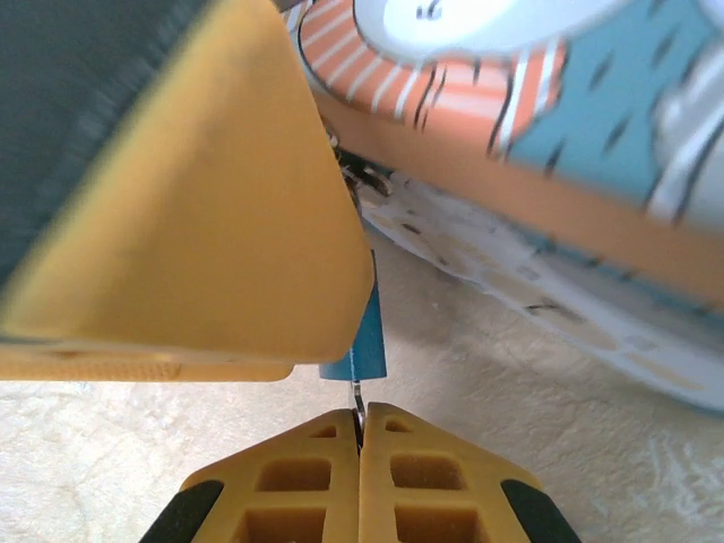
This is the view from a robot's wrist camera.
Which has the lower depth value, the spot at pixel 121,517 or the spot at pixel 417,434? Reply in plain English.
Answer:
Between the spot at pixel 121,517 and the spot at pixel 417,434, the one that comes first in depth is the spot at pixel 417,434.
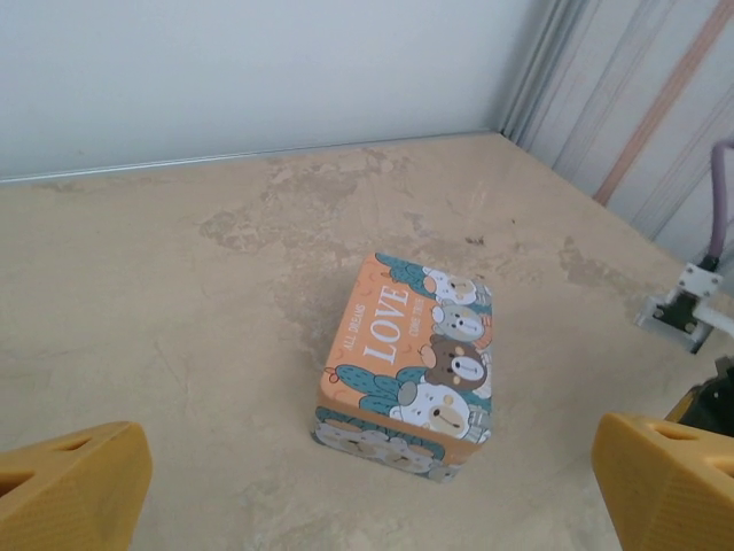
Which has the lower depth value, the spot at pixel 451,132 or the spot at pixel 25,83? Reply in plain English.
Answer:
Between the spot at pixel 451,132 and the spot at pixel 25,83, the one that comes first in depth is the spot at pixel 25,83.
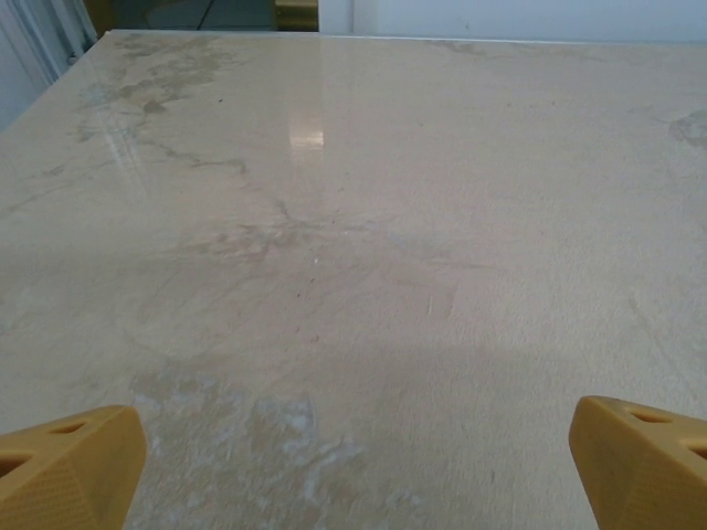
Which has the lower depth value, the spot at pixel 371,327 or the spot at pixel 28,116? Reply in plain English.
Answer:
Between the spot at pixel 371,327 and the spot at pixel 28,116, the one that comes first in depth is the spot at pixel 371,327.
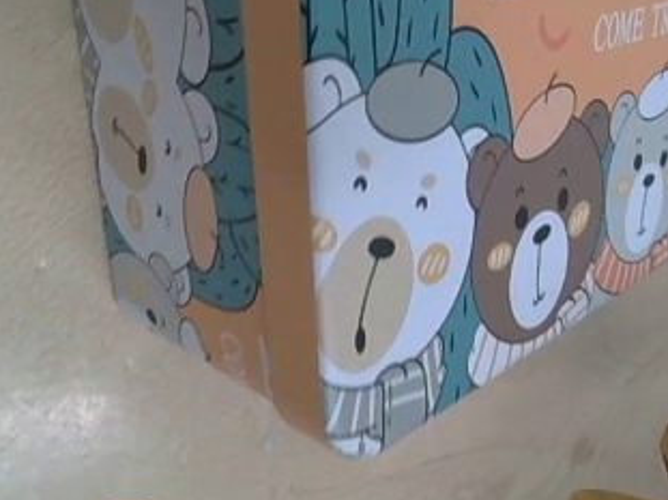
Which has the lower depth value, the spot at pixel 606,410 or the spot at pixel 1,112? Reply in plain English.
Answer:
Between the spot at pixel 606,410 and the spot at pixel 1,112, the one that comes first in depth is the spot at pixel 1,112.
